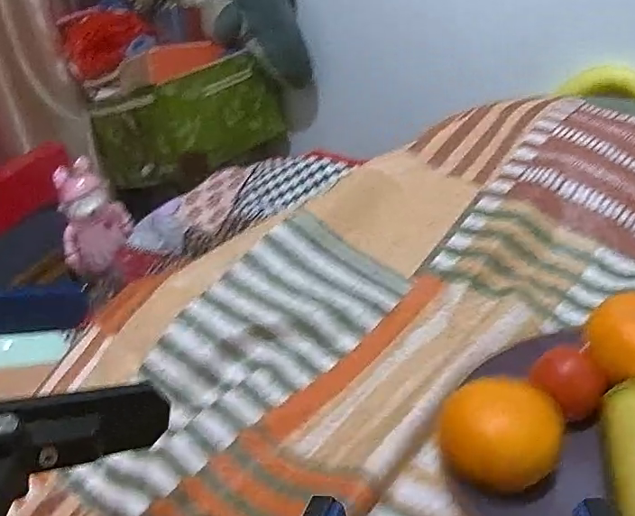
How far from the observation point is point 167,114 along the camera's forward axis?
54.95 inches

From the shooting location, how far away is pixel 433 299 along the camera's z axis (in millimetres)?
418

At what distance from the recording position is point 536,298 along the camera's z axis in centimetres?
39.1

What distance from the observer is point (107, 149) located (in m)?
1.602

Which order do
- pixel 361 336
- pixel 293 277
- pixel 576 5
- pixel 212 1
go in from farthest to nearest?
pixel 212 1 → pixel 576 5 → pixel 293 277 → pixel 361 336

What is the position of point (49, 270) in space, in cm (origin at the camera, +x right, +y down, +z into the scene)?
(-52.7, -0.2, 100.3)

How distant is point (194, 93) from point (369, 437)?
1314 mm

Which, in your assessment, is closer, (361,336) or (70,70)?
(361,336)

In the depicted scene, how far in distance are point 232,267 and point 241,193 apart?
1.942 ft

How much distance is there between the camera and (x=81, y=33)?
1.534m

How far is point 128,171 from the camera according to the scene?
160.0cm

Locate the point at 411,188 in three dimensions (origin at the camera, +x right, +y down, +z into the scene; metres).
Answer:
(0.083, -0.064, 0.501)

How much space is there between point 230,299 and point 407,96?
120.9 centimetres

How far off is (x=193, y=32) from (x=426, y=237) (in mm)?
1265

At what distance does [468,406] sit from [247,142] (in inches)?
57.31

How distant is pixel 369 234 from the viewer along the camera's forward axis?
473 millimetres

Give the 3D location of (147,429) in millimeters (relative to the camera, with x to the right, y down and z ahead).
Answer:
(-47, 43, 141)

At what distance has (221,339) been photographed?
39.4 cm

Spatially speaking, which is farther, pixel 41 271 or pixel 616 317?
pixel 41 271

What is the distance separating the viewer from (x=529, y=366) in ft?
1.053

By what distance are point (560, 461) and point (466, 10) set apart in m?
1.257

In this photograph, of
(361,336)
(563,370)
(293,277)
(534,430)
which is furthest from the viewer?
(293,277)

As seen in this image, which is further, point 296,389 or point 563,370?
point 296,389
